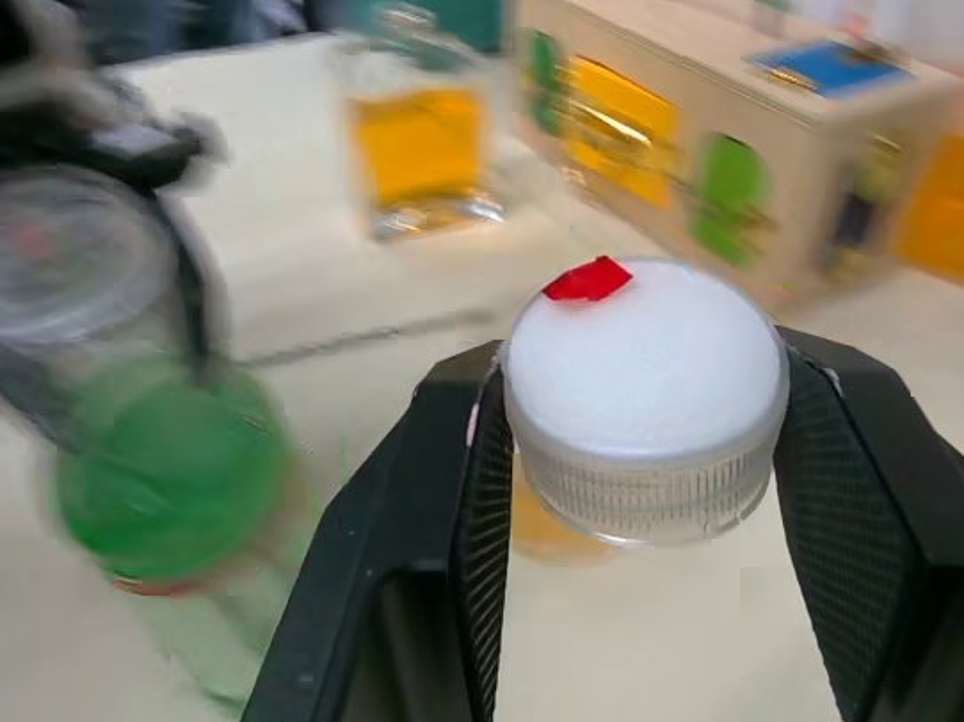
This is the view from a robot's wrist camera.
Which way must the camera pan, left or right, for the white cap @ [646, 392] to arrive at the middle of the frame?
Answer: right
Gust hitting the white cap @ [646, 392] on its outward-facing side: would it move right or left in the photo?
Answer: left
